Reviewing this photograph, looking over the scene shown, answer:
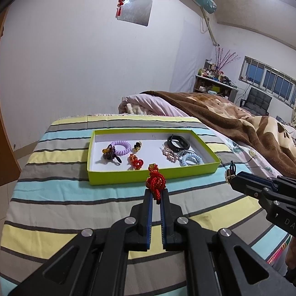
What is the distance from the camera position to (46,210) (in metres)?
0.17

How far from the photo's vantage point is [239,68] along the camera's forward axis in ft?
6.18

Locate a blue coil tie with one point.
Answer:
[191,159]

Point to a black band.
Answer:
(178, 142)

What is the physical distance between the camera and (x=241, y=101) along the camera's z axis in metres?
1.85

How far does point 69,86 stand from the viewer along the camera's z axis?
101.8 cm

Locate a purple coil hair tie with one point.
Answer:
(121, 147)

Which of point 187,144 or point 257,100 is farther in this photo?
point 257,100

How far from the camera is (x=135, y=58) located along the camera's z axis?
130.2 cm

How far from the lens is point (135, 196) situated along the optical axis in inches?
8.97

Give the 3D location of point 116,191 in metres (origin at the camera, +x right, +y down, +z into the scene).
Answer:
(-0.056, 0.073, 0.230)

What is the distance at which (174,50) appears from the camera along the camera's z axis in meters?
1.57

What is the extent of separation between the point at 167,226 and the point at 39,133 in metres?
1.40

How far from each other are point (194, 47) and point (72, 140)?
2.36m

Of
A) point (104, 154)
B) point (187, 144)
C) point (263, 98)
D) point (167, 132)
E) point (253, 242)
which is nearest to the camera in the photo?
point (253, 242)

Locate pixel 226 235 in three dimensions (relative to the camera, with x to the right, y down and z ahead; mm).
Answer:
(40, 44, 53)

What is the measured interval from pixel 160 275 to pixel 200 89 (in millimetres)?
2634

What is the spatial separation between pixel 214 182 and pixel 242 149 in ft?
1.14

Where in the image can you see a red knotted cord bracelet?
(155, 182)

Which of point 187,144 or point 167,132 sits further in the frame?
point 167,132

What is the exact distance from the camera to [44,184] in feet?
0.68

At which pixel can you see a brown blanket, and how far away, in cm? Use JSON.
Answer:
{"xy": [237, 114], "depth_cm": 99.9}
